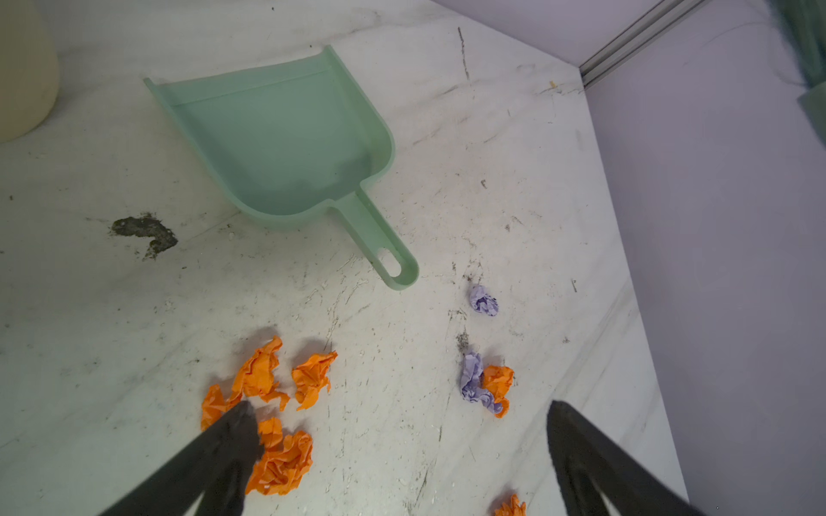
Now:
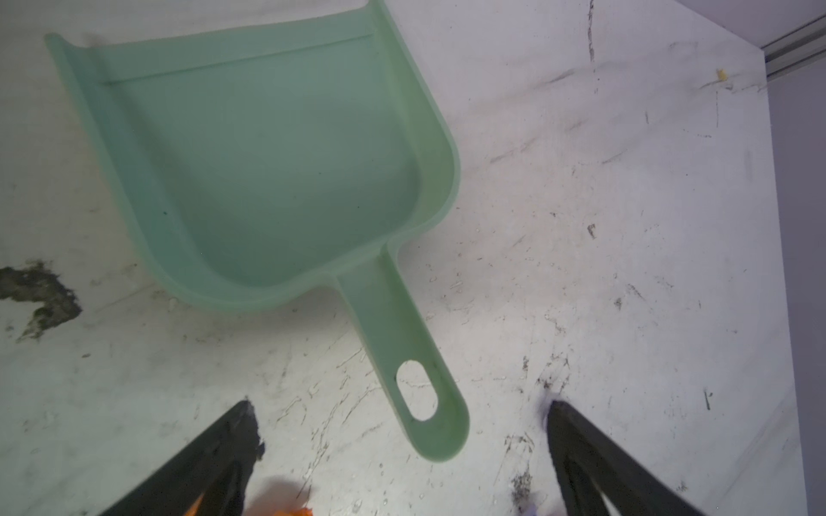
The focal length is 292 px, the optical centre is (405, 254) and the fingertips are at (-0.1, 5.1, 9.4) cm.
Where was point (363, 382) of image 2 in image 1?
[354, 279]
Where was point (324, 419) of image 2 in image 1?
[333, 302]
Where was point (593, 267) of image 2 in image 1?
[488, 206]
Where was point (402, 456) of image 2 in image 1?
[385, 323]
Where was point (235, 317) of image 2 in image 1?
[271, 243]
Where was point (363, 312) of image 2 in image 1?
[354, 223]
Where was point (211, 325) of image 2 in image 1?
[256, 247]
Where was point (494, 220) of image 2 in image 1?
[421, 179]
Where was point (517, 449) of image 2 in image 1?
[456, 318]
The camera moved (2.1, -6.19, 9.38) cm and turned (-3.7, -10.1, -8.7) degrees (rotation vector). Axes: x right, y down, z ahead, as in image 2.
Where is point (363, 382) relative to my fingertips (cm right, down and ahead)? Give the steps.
Match in image 1: (354, 279)
Lens distortion: small
Corrected for the turn = (354, 279) rotated by (3.7, 10.1, 8.7) degrees = (404, 256)
Parallax in y = 256 - 382 = -126 px
Pixels from centre = 256 - 254 = 2 px
Depth = (focal length * move down - pixels from centre * move ahead) / parallax = (292 * (-6.19) - 2 * 9.38) / (-126) = (-1807.48 - 18.76) / (-126) = -1826.24 / (-126) = 14.5 cm
Right of the camera: about -2.1 cm
Down from the camera: about 6.0 cm
Offset = (right, down, depth) - fingertips = (-2.1, 6.0, 14.5) - (-0.1, 5.1, 9.4) = (-2.0, 0.9, 5.1) cm
If I closed now, would that point be between the fingertips? no
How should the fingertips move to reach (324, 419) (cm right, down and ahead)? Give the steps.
Match in image 1: (333, 302)
Lens distortion: small
Corrected for the turn = (333, 302) rotated by (3.7, 10.1, 8.7) degrees = (381, 275)
Parallax in y = 275 - 419 = -144 px
Pixels from centre = 275 - 254 = 21 px
Depth = (focal length * move down - pixels from centre * move ahead) / parallax = (292 * (-6.19) - 21 * 9.38) / (-144) = (-1807.48 - 196.98) / (-144) = -2004.46 / (-144) = 13.9 cm
Right of the camera: about -3.9 cm
Down from the camera: about 7.3 cm
Offset = (right, down, depth) - fingertips = (-3.9, 7.3, 13.9) - (-0.1, 5.1, 9.4) = (-3.8, 2.2, 4.5) cm
If I closed now, would that point be between the fingertips? no
